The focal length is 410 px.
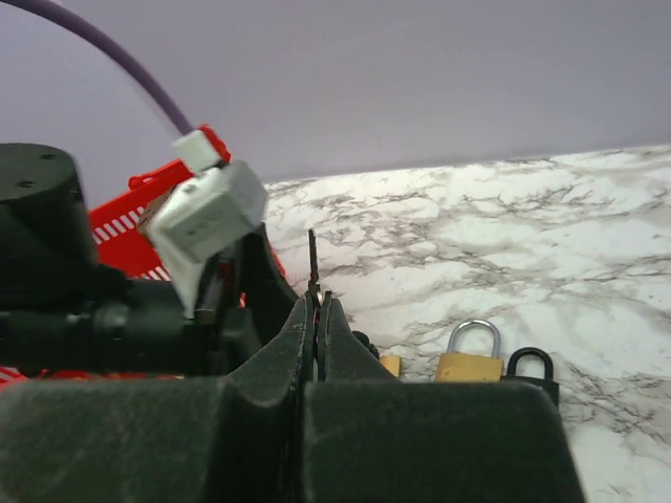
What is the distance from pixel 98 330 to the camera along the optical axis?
8.46 inches

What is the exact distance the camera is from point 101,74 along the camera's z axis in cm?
83.7

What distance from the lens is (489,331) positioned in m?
0.465

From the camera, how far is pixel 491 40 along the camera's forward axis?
1.759 feet

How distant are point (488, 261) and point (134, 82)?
0.833 meters

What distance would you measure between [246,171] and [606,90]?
53.9 cm

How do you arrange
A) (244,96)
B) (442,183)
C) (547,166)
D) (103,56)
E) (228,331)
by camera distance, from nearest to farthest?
(228,331) < (547,166) < (442,183) < (244,96) < (103,56)

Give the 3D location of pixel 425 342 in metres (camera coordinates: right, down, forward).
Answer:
(0.103, 0.105, 0.490)

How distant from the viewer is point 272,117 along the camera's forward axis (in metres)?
0.802

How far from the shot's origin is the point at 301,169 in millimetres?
884

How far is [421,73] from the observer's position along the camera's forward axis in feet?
2.001

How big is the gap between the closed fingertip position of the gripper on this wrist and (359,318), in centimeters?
41.7

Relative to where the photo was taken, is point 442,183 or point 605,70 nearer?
point 605,70

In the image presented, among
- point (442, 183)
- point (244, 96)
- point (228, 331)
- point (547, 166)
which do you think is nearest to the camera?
point (228, 331)

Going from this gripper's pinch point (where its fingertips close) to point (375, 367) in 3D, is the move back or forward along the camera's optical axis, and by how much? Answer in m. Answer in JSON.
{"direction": "back", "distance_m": 0.063}

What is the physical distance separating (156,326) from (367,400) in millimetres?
213

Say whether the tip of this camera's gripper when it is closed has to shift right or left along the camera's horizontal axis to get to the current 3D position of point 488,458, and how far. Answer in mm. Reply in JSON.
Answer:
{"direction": "right", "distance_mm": 17}

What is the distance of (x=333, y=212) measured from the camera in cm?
75.6

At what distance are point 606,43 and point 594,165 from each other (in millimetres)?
157

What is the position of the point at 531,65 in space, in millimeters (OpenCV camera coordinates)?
(256, -250, 541)

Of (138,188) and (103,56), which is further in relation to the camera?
(103,56)

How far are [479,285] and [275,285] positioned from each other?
318 mm

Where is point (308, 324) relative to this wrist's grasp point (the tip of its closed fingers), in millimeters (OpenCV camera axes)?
(-2, 0, -34)

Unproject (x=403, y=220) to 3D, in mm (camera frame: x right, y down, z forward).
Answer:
(104, -53, 661)

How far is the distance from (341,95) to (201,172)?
0.555 m

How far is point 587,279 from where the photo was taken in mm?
457

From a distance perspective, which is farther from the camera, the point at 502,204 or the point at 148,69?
the point at 148,69
